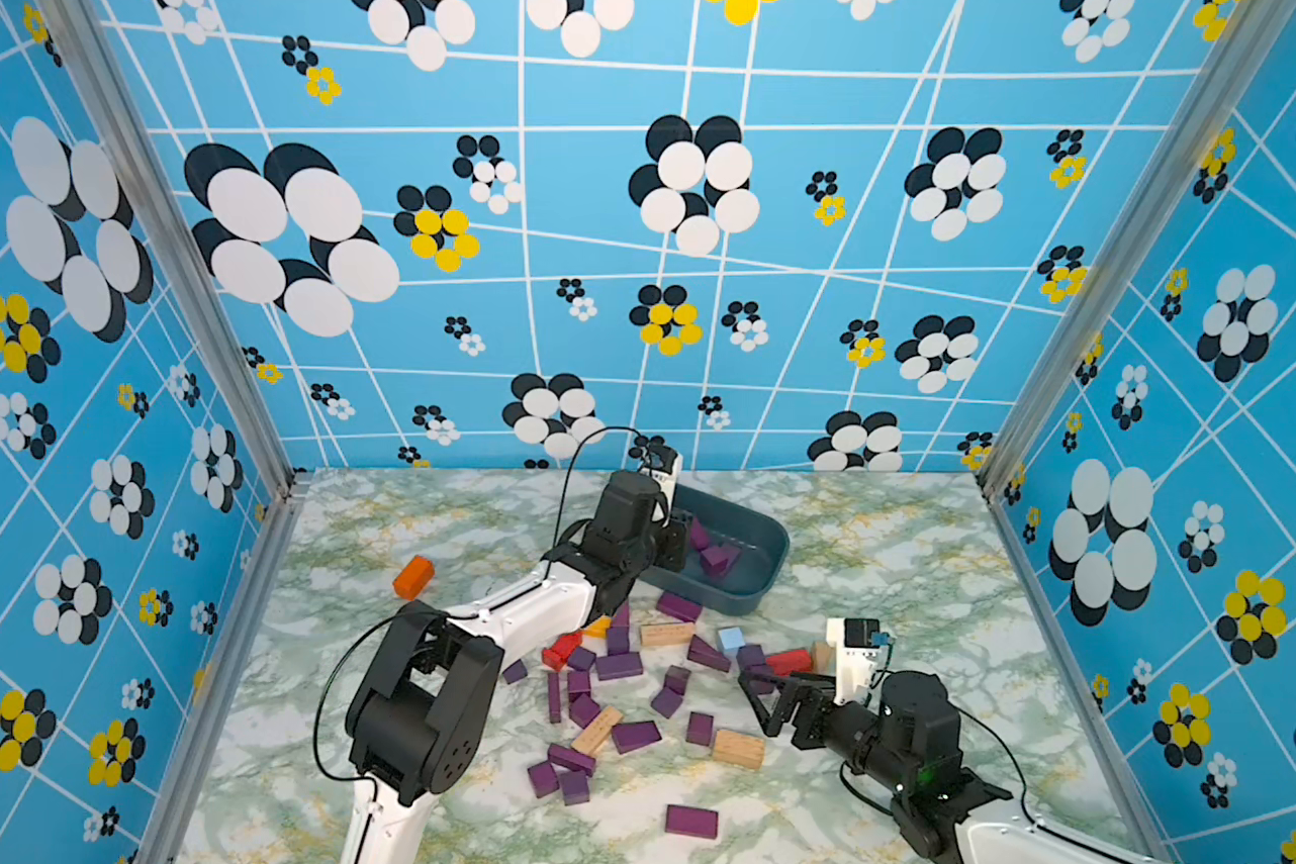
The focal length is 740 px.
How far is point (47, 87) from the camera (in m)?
0.738
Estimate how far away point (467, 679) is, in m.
0.558
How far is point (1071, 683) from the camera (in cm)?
104.0
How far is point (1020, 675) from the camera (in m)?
0.998
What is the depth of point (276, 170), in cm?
89.0
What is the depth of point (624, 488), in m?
0.777
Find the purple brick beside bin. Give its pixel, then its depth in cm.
(672, 605), 106.0 cm
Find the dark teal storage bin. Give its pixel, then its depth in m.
(762, 540), 1.103 m
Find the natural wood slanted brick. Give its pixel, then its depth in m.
(588, 744), 0.926 m
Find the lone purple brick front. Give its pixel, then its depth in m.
(700, 822), 0.866 m
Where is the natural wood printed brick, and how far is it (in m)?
(655, 635), 1.025 m
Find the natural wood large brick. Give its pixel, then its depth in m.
(730, 747), 0.905 m
